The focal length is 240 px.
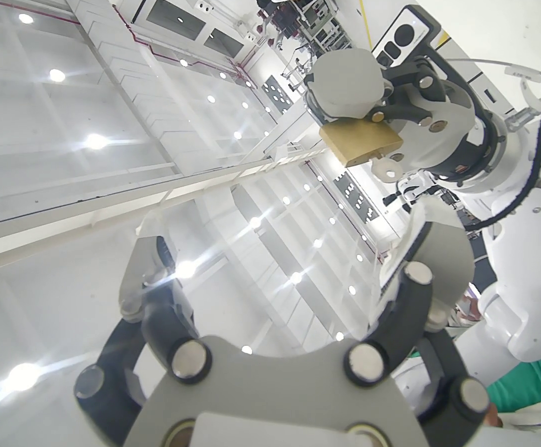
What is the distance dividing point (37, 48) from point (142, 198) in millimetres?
2756

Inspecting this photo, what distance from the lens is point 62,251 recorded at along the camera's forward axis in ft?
8.069

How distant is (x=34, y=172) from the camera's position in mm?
2460

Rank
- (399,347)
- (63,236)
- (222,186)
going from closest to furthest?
1. (399,347)
2. (63,236)
3. (222,186)

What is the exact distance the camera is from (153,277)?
3.54 inches

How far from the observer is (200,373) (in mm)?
59

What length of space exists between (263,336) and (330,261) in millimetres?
2706

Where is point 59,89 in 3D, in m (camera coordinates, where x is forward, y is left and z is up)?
(2.947, 2.884, 1.798)

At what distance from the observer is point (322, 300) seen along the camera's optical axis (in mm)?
5031

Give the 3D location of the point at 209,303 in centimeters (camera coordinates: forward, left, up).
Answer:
(337.6, 78.8, -106.4)

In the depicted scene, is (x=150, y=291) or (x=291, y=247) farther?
(x=291, y=247)

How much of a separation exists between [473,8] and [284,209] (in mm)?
5142

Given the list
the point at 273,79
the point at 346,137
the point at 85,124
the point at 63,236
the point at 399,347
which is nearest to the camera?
the point at 399,347

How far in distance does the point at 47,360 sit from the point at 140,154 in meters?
2.659

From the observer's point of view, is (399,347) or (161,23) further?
(161,23)

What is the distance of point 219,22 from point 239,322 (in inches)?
252.68

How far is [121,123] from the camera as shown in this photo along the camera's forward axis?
346.6 cm

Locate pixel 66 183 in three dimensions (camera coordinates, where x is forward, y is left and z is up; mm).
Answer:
(2585, 2278, 440)

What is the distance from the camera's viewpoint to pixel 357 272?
20.837ft

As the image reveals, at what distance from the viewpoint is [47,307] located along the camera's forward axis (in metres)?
2.225

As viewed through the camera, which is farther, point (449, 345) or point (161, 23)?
point (161, 23)

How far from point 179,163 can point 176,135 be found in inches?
21.29

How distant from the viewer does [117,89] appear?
3.603 m
